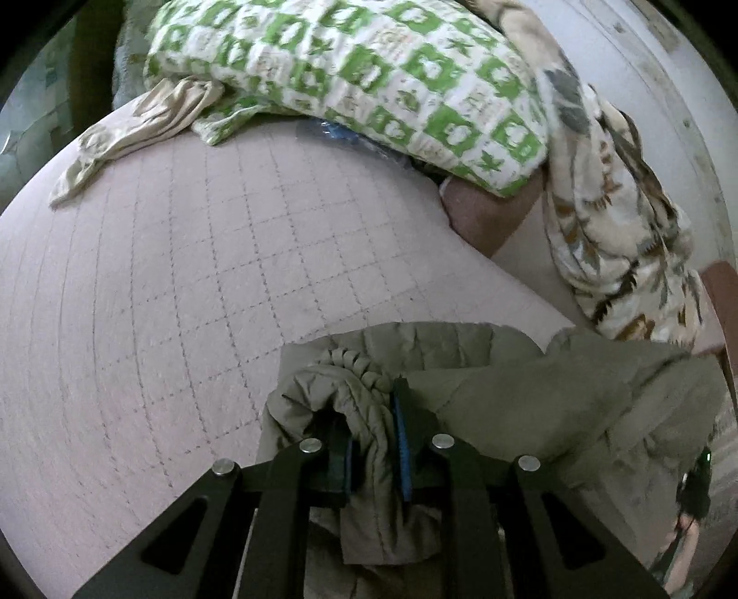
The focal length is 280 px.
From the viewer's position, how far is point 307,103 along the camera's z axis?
24.7 cm

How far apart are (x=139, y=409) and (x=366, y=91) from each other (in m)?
0.320

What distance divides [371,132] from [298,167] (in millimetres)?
91

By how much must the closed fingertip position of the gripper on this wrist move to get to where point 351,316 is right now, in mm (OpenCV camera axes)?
(-12, -35, 85)

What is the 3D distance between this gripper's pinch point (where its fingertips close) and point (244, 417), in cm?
8.0

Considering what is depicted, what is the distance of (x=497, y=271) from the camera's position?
0.354m

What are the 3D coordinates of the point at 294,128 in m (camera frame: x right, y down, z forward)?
(-0.091, -0.235, 0.290)

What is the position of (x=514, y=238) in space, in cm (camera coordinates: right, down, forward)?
(21.5, -11.3, 36.3)

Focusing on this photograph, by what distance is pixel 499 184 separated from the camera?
0.255m

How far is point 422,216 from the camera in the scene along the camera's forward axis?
31.8 cm

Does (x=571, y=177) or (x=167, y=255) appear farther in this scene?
(x=571, y=177)

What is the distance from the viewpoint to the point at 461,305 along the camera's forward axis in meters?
0.278

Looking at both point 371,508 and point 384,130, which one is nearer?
point 371,508

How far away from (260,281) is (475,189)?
0.316m

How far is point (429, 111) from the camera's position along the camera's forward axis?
0.212 metres

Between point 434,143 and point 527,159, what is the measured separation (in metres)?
0.097

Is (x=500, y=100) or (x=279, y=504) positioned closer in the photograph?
(x=279, y=504)

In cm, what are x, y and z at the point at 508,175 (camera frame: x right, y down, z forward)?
(14.5, -14.4, 23.9)

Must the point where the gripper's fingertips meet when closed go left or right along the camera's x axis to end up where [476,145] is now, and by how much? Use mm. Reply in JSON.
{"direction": "right", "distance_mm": 106}

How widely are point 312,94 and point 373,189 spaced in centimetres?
13.2

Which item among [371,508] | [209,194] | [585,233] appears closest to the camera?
[371,508]

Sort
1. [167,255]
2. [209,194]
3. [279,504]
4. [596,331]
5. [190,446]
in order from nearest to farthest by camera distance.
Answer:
[279,504]
[190,446]
[167,255]
[209,194]
[596,331]

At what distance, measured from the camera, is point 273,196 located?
0.234m

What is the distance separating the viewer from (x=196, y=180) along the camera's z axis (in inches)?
8.10

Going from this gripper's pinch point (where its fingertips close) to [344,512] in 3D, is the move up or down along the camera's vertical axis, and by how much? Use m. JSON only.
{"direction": "down", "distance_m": 0.035}

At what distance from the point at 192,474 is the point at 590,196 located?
49.9 cm

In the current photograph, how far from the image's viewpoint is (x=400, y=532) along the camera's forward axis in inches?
3.17
